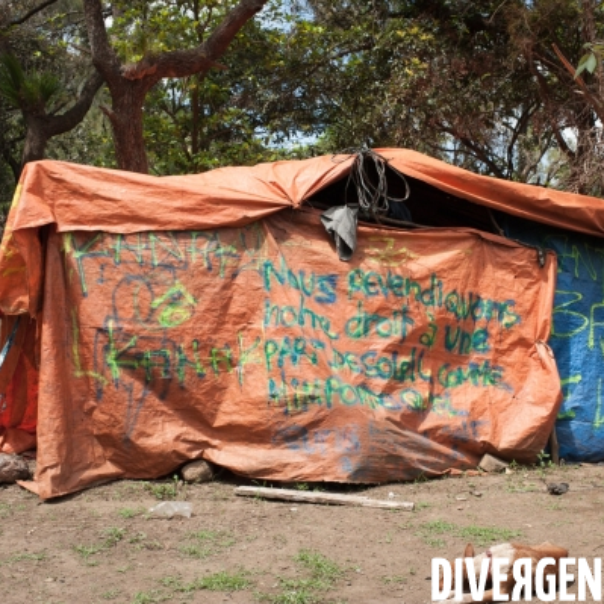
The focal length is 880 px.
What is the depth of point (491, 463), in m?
6.80
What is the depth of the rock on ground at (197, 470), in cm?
618.4
